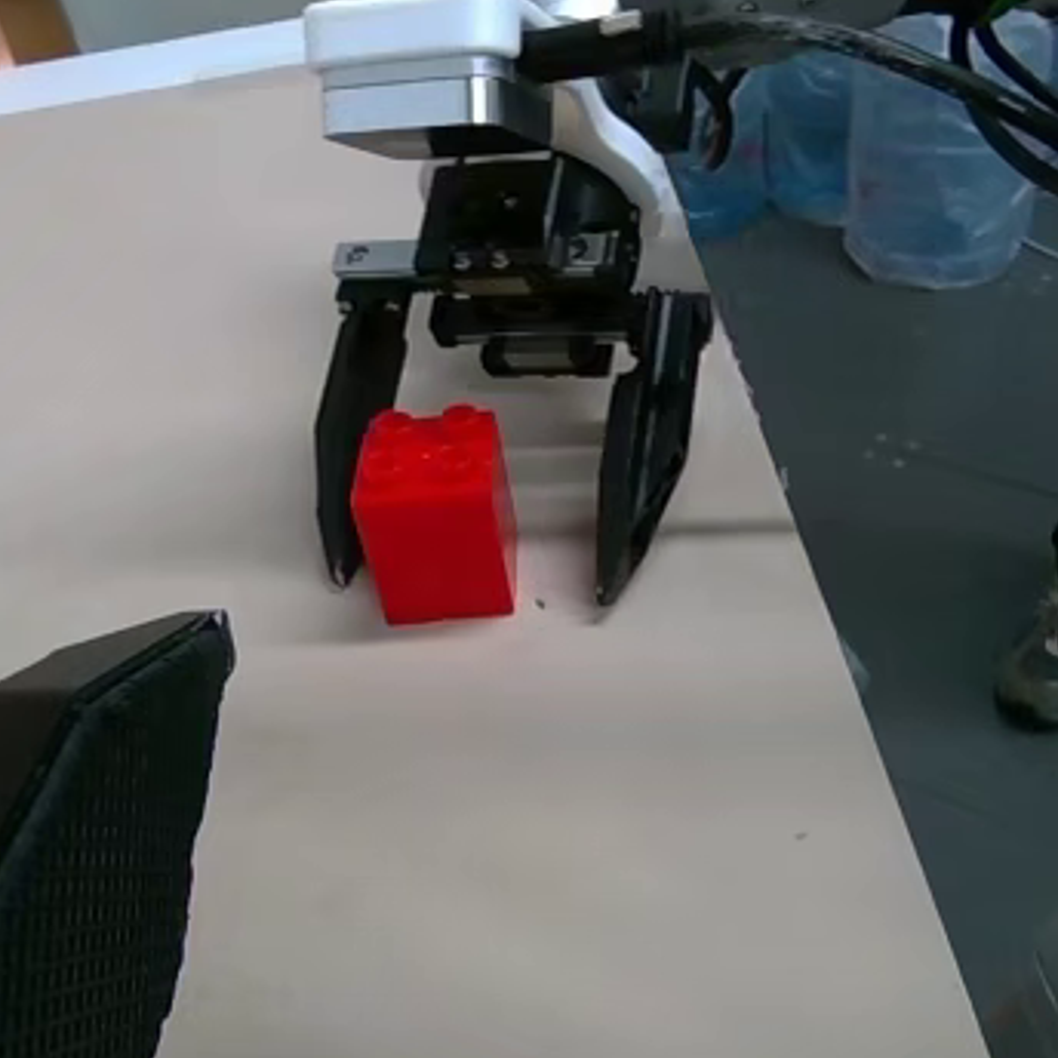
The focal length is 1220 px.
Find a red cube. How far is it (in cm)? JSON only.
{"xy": [429, 496], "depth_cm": 26.2}
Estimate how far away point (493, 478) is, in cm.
26.4
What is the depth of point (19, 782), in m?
0.069
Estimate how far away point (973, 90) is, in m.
0.255
